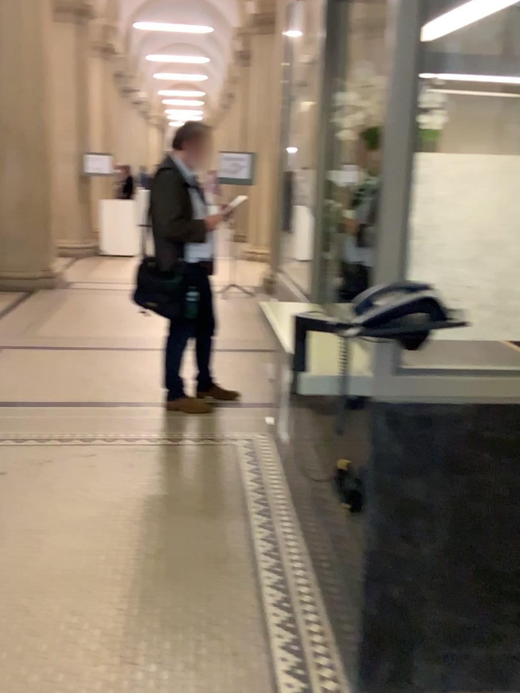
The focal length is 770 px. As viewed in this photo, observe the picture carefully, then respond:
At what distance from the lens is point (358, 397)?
2.13 meters

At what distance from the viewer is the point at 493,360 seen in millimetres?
2172

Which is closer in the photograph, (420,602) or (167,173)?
(420,602)

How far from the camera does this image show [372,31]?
301 centimetres

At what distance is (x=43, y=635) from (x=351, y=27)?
2.52 meters

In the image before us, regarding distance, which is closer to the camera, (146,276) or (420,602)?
(420,602)

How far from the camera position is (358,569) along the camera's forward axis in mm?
2343

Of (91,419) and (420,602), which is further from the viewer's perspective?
(91,419)

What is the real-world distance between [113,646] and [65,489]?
134 cm

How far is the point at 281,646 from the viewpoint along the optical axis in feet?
8.31

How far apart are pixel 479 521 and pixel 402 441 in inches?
13.5

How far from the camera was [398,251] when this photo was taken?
2062mm

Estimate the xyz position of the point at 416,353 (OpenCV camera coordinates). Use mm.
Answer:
(441, 20, 2178)

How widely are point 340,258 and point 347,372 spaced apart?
1.69 metres

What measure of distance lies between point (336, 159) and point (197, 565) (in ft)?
6.39

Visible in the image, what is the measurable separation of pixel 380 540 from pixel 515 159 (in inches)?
44.0

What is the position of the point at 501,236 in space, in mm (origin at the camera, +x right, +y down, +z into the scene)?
(656, -299, 2100)

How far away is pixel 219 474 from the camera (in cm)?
403

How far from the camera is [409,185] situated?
2.03 metres

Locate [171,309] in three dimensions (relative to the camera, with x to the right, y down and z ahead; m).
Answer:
(-0.55, -0.23, 4.83)

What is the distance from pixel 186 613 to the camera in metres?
2.72
